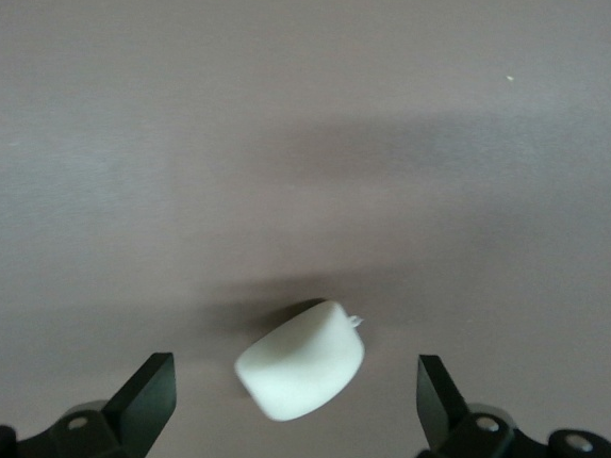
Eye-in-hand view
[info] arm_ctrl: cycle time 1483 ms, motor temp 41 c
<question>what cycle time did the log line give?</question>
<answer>the cycle time was 1483 ms.</answer>
<question>Pick the nearer of the point at x=449, y=190 and the point at x=300, y=360.</question>
<answer>point at x=300, y=360</answer>
<question>is the point at x=534, y=70 further away than 4.3 inches from cam</question>
<answer>Yes.</answer>
<question>From the camera, how far is the point at x=336, y=404 in inches? Just the number.</question>
<answer>9.5</answer>
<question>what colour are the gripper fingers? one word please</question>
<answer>black</answer>
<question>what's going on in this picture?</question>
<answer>a small white rounded object with a little tab on one end sits on a plain grey surface, with two dark gripper fingers on either side near the bottom.</answer>
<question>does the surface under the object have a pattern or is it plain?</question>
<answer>plain, no pattern</answer>
